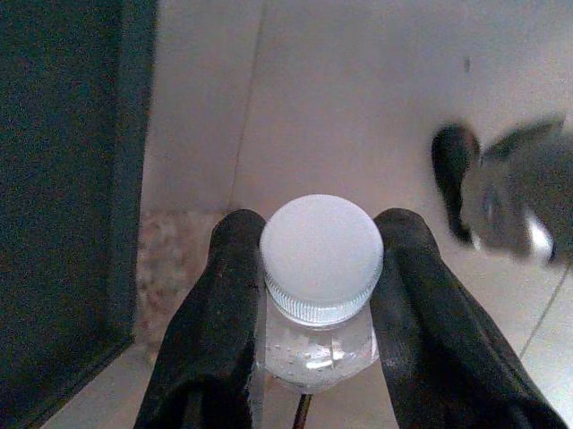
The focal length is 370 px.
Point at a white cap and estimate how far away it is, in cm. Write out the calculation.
Position in the image: (320, 241)
Opposite edges: (321, 195), (321, 325)
Size in the image = 325 - 195 = 130 px
Actual size: about 3.0 cm
Depth = focal length * actual size / size in the image = 370 * 3.0 / 130 = 8.5 cm
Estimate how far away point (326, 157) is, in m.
0.632
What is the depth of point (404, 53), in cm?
56.2
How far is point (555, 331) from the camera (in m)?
0.592
